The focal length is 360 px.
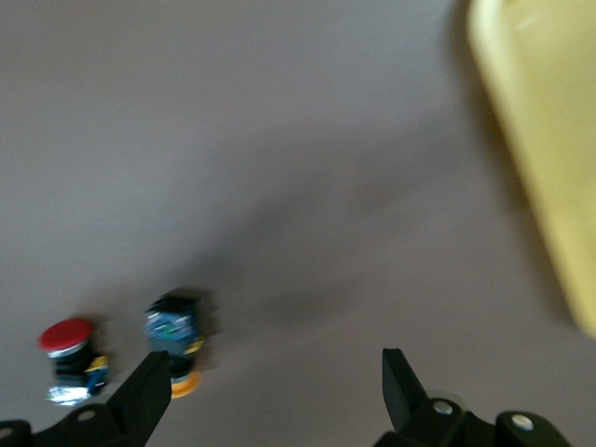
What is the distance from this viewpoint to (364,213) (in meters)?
0.265

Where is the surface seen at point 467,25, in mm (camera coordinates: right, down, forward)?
(102, -121, 217)

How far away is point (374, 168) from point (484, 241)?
97 mm

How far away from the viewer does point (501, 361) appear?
0.953 feet

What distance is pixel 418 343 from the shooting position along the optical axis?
0.294 metres

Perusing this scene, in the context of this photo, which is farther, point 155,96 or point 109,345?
point 109,345

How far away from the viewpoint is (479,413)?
1.017 feet

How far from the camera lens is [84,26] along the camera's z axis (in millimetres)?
246

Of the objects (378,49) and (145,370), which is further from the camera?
(378,49)

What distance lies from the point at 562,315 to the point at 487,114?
16.5cm

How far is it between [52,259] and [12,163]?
85 millimetres

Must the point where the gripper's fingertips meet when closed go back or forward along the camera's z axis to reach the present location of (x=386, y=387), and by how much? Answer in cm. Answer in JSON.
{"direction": "back", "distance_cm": 2.2}

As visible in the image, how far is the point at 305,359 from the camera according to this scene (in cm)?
31.3

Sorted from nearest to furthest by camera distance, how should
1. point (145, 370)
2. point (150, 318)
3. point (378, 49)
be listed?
point (145, 370)
point (378, 49)
point (150, 318)

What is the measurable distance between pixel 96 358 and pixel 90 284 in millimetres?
73

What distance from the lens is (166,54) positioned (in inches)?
9.66

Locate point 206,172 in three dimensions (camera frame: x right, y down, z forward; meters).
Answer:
(-0.070, -0.039, 0.269)

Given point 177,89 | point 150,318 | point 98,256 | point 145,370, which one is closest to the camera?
point 145,370

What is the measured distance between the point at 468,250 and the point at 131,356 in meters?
0.310

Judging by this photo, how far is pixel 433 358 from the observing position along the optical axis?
297mm

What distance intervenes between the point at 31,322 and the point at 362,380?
313 millimetres

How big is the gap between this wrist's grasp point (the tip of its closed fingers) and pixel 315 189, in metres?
0.133

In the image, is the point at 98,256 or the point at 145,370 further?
the point at 98,256

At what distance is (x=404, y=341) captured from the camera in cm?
29.5

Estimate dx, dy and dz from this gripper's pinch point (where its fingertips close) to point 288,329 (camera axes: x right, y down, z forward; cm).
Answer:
(0.1, 2.8, 14.1)

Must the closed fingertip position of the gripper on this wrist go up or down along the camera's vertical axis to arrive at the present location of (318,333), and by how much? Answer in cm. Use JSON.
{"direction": "down", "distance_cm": 3.2}

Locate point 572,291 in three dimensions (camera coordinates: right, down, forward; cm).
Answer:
(17.9, 4.4, 23.5)
